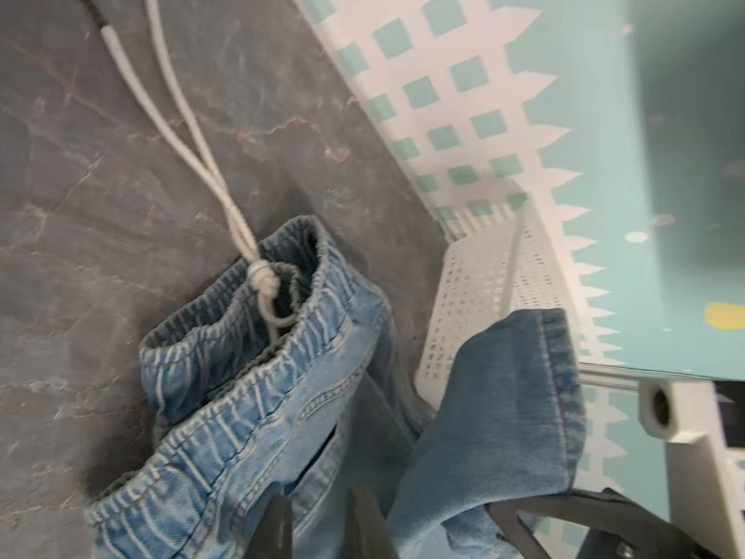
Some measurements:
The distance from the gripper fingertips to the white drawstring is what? 19.7 cm
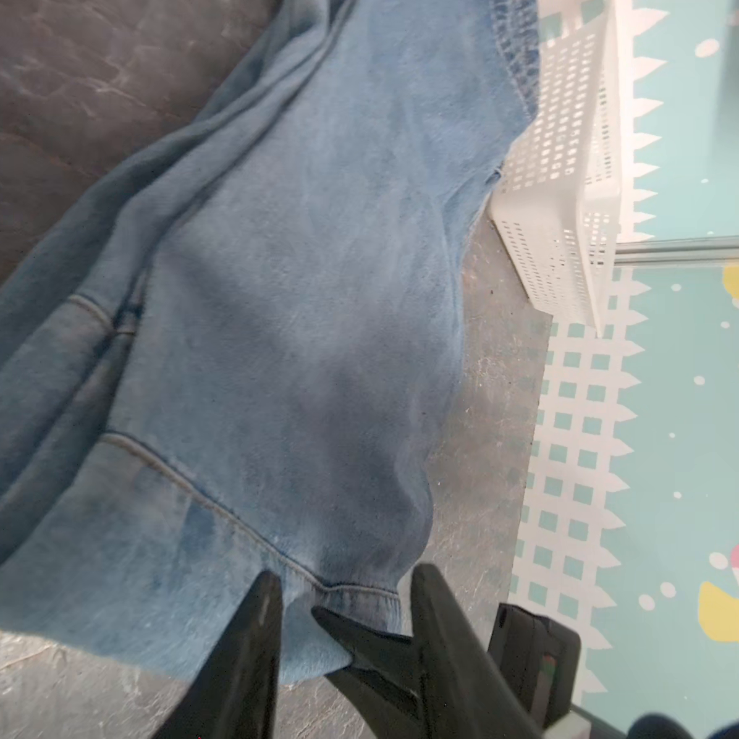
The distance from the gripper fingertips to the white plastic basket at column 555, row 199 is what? 43.6 cm
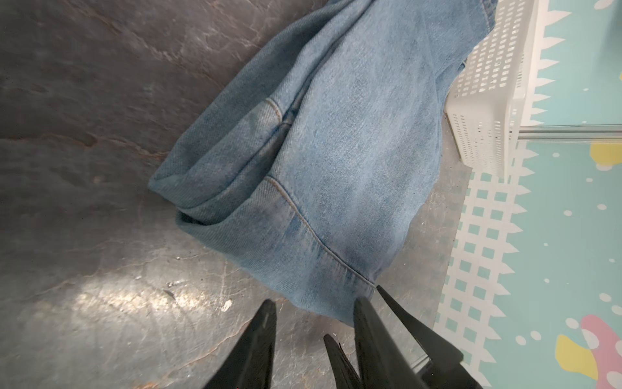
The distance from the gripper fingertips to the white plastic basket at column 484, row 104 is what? 44.2 cm
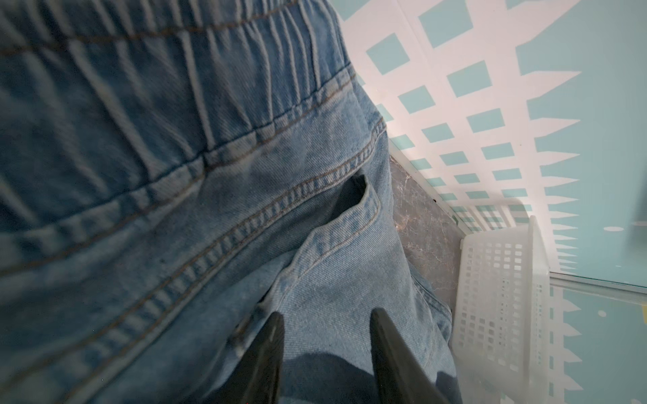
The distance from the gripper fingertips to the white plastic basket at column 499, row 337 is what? 38.1 cm
